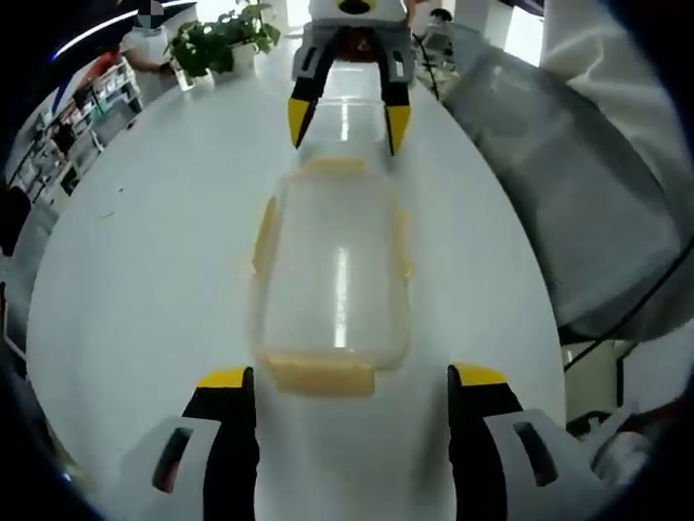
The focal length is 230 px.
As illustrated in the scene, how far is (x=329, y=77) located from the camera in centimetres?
40.8

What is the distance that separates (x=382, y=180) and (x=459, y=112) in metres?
0.286

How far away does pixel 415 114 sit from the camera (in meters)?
0.305

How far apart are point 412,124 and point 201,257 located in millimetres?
317

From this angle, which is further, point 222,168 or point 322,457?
point 222,168

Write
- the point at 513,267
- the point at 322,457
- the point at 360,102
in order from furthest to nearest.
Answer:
the point at 360,102 → the point at 513,267 → the point at 322,457

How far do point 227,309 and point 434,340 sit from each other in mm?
150

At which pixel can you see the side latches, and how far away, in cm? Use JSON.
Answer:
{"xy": [264, 233], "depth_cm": 18.3}

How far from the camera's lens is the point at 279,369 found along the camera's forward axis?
5.18 inches

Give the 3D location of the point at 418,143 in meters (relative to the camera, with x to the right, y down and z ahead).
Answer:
(0.083, -0.148, 0.258)

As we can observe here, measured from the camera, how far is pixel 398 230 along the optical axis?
0.187 metres

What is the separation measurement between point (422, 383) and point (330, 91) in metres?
0.465

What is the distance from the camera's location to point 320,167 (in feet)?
0.740

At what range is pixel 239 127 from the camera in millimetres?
285

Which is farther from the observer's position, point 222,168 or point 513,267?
point 222,168

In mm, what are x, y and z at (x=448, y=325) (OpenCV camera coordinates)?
(68, 46, 149)

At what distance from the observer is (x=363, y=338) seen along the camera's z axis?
14.5 cm

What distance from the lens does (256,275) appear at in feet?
0.540
